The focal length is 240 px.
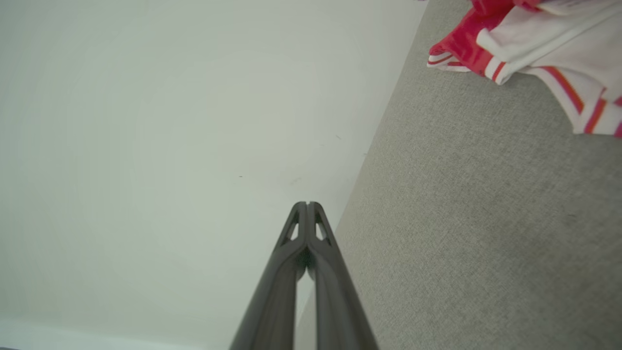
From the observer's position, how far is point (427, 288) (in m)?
0.19

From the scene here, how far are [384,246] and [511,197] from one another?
14.9 centimetres

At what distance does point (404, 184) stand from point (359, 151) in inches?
17.08

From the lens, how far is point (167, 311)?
3.299 feet

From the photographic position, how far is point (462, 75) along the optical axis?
0.664 feet

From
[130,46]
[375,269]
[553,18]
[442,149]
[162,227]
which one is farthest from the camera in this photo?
[162,227]

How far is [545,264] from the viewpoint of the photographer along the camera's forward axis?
11.4 cm

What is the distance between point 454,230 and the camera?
0.17 m

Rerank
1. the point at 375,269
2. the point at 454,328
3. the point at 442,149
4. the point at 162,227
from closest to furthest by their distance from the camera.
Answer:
the point at 454,328
the point at 442,149
the point at 375,269
the point at 162,227

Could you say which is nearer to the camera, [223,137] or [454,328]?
[454,328]

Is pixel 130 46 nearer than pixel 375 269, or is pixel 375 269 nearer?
pixel 375 269

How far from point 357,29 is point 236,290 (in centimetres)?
96.5

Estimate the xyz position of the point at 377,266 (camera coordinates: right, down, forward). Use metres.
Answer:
(0.082, 0.085, 0.276)

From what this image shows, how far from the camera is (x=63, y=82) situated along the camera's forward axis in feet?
1.85

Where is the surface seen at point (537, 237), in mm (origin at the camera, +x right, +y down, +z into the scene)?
(123, 23, 120)

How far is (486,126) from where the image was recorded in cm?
16.6

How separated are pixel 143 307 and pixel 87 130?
2.488ft

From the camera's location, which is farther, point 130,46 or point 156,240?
point 156,240

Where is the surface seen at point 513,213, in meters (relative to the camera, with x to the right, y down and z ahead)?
(0.122, 0.011, 0.135)

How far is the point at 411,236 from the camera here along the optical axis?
22.4 cm

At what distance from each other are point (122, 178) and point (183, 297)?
0.54 m

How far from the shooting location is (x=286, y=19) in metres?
0.52

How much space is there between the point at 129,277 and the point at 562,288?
3.870ft
